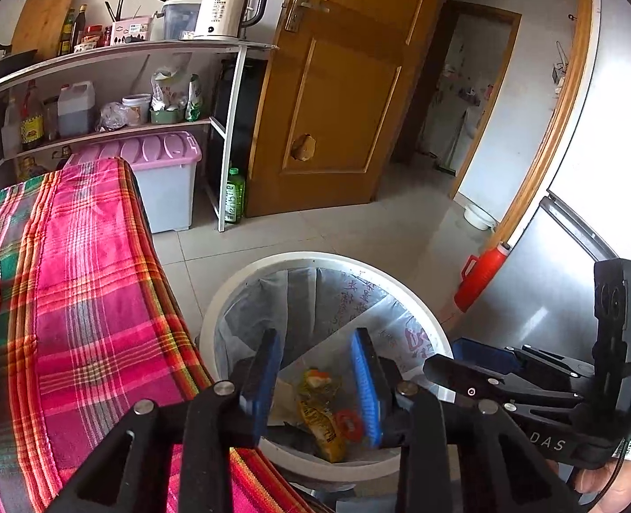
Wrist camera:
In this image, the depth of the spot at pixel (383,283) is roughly 31 cm.
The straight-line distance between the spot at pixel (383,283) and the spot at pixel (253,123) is 89 cm.
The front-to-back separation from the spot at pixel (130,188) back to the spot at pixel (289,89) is 61 cm.
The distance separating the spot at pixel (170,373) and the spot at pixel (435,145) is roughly 344 cm.
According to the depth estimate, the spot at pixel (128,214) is 23 cm from the camera.
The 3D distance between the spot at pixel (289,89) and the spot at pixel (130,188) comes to 82 cm.
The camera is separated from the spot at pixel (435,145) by 287 cm.
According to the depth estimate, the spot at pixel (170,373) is 13 cm from the camera.
